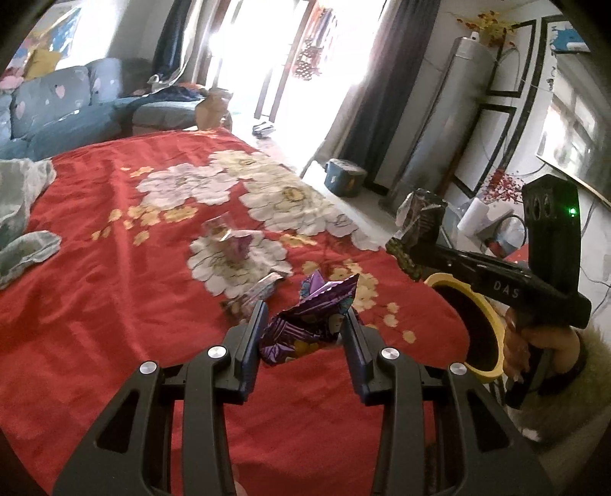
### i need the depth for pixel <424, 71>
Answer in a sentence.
Relative to the camera, pixel <424, 71> sits at a depth of 55.3 inches.

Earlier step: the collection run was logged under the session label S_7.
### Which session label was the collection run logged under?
The collection run was logged under the session label S_7.

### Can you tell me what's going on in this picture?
In a bright living room, a black gripper holds a shiny crumpled wrapper over a red floral tablecloth, while a hand on the right works a second gripper near a yellow-rimmed bin.

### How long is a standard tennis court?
A standard tennis court is about 23.77 metres (78 feet) long.

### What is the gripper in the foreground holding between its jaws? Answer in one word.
Wrapper

